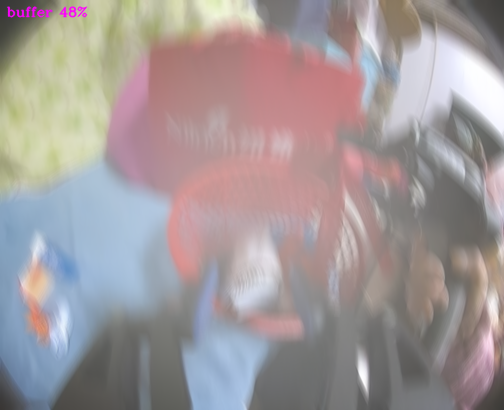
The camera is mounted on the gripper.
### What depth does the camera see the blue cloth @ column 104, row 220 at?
Roughly 32.8 centimeters

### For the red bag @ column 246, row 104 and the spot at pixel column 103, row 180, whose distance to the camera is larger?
The spot at pixel column 103, row 180

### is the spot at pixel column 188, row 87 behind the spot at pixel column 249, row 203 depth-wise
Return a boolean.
False

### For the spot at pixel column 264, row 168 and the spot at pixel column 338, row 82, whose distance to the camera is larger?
The spot at pixel column 264, row 168

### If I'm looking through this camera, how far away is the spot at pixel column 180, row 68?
Roughly 16.9 centimeters

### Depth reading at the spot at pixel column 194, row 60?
Roughly 15.7 centimeters

